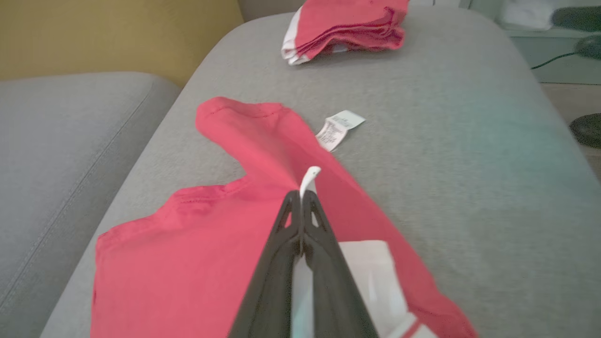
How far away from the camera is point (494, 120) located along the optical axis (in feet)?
0.718

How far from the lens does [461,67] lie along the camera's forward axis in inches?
10.63

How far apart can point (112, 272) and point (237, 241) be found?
0.364 feet

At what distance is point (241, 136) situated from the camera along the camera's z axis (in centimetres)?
16.3

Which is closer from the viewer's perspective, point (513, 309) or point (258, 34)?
point (513, 309)

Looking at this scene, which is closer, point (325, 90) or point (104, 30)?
point (325, 90)

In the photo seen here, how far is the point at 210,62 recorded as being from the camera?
14.99 inches

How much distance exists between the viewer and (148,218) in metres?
0.203

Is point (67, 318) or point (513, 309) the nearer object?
point (513, 309)

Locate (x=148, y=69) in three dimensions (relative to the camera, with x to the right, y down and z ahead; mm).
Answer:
(-346, -250, 508)

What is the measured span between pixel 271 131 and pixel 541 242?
0.223 metres

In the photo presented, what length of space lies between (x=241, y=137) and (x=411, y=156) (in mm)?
143

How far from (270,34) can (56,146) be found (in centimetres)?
37.9

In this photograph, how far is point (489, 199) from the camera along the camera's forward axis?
0.173 metres

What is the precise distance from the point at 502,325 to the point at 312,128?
0.202 metres

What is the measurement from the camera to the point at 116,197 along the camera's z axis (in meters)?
0.249

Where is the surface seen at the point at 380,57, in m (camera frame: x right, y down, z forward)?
(0.101, -0.154, 0.287)

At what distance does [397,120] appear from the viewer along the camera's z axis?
22.3cm

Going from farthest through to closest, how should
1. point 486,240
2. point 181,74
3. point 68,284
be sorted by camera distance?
point 181,74 → point 68,284 → point 486,240

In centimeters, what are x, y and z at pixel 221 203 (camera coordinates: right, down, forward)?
(-6.7, 2.1, 19.4)

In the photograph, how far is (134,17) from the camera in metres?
0.419

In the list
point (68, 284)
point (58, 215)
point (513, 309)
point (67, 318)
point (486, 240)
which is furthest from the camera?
point (58, 215)

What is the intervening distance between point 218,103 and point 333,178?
0.109m
